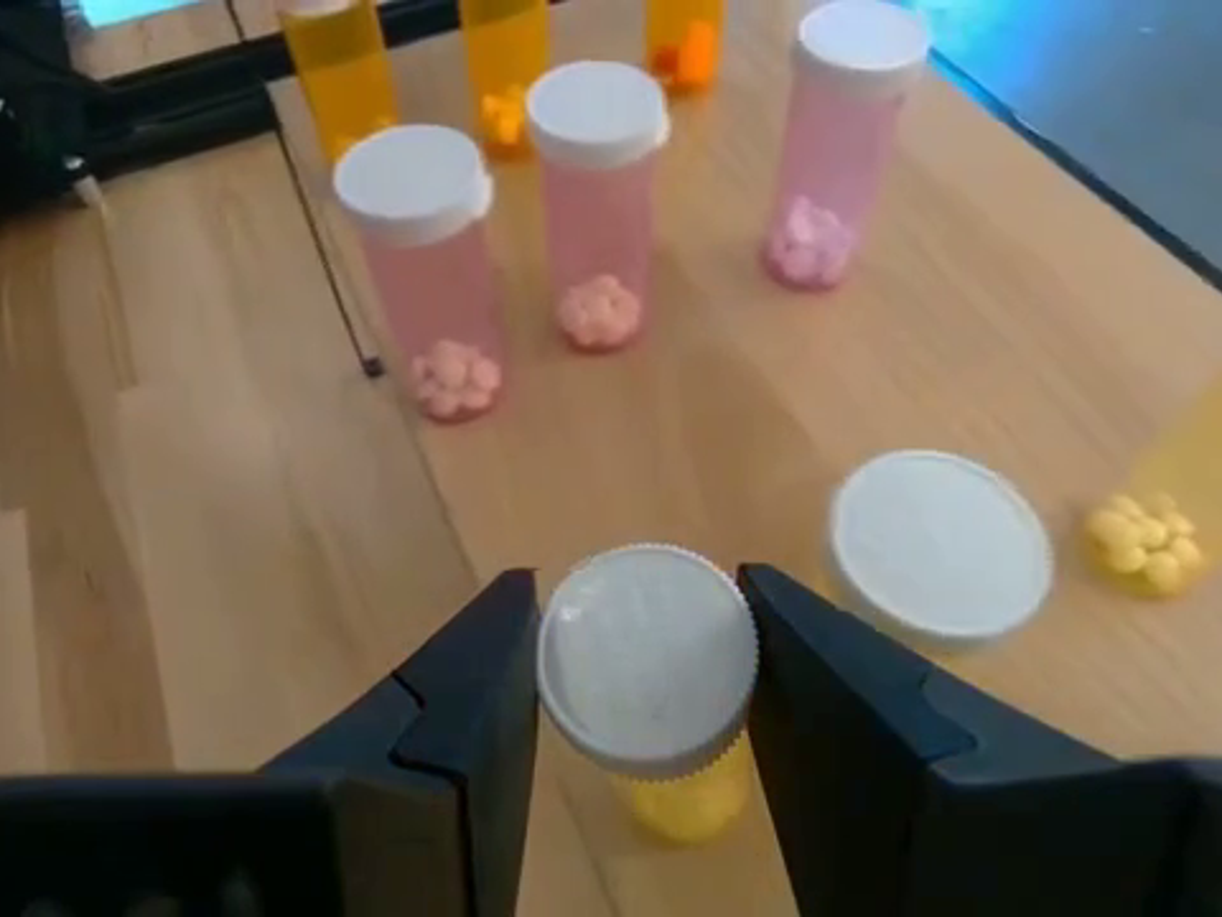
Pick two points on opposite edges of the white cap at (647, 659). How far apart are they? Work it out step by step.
Physical span ≈ 2.6 cm
Edges: (647, 546), (647, 778)
Span in pixels = 778 - 546 = 232 px
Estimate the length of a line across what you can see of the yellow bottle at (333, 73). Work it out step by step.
Physical span ≈ 2.2 cm
Edges: (303, 84), (385, 56)
Span in pixels = sqrt((385 - 303)^2 + (84 - 56)^2) = 87 px
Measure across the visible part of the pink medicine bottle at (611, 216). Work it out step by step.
Physical span ≈ 6.4 cm
Edges: (591, 63), (628, 343)
Span in pixels = sqrt((628 - 591)^2 + (343 - 63)^2) = 282 px
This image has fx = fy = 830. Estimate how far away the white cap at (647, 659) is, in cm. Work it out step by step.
Distance from the camera = focal length * physical span / span in pixels = 830 * 2.6 / 232 = 9.3 cm
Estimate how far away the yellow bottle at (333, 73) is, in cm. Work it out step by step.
Distance from the camera = focal length * physical span / span in pixels = 830 * 2.2 / 87 = 21.0 cm
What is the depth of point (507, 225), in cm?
22.9
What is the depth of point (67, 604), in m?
0.332
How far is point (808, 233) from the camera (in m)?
0.200
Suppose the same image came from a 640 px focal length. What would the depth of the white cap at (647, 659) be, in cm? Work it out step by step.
Distance from the camera = focal length * physical span / span in pixels = 640 * 2.6 / 232 = 7.2 cm
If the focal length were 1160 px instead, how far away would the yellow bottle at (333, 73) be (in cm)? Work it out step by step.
Distance from the camera = focal length * physical span / span in pixels = 1160 * 2.2 / 87 = 29.3 cm
